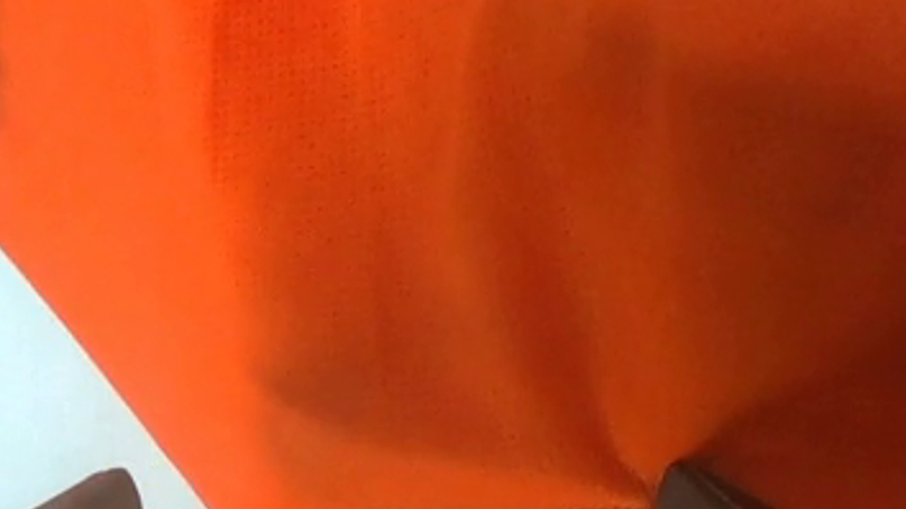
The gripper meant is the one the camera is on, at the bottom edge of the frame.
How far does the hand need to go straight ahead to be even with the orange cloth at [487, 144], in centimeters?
4.8 cm
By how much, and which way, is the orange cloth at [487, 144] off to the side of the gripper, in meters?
Right by 0.015 m
